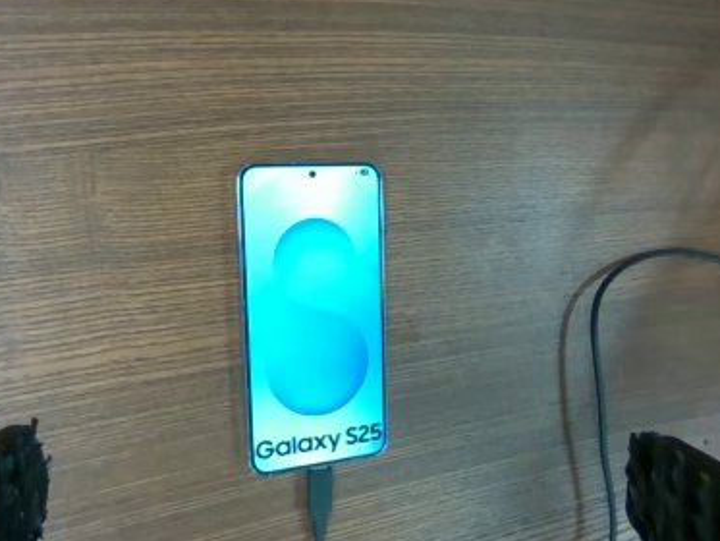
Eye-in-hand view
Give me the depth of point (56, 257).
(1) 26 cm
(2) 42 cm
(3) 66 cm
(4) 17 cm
1
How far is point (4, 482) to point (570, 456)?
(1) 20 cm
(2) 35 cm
2
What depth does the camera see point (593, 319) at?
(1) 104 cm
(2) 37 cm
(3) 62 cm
2
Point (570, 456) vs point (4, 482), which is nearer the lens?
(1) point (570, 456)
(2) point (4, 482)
2
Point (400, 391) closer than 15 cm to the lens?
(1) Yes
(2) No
2
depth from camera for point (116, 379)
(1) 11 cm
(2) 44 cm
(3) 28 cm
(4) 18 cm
3
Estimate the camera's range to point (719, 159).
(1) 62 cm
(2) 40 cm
2
